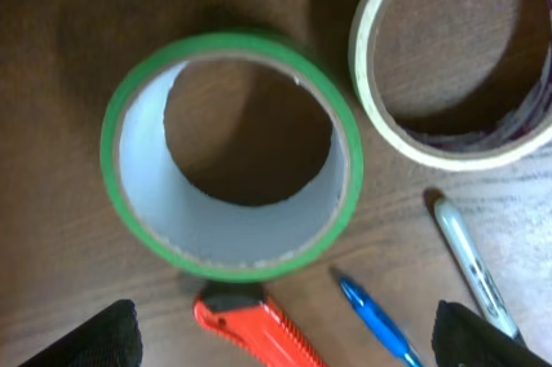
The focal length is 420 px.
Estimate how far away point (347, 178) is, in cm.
14.3
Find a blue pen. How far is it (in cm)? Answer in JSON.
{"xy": [375, 318], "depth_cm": 21.3}
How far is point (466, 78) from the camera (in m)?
0.18
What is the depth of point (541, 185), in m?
0.20
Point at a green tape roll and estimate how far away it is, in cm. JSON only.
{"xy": [232, 242], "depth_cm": 17.0}
